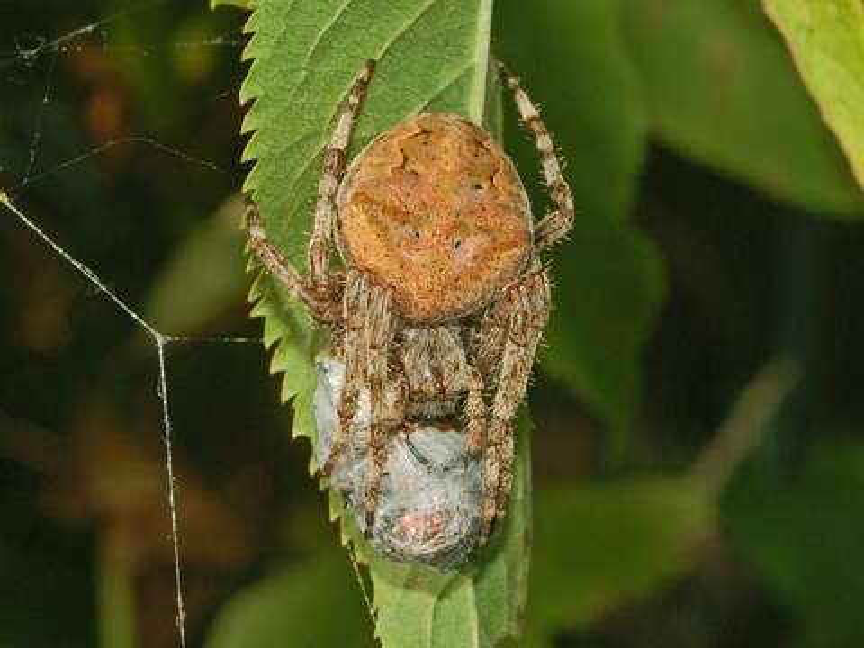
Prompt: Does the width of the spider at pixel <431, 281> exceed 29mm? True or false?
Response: false

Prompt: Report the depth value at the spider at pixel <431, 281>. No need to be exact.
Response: 0.11m

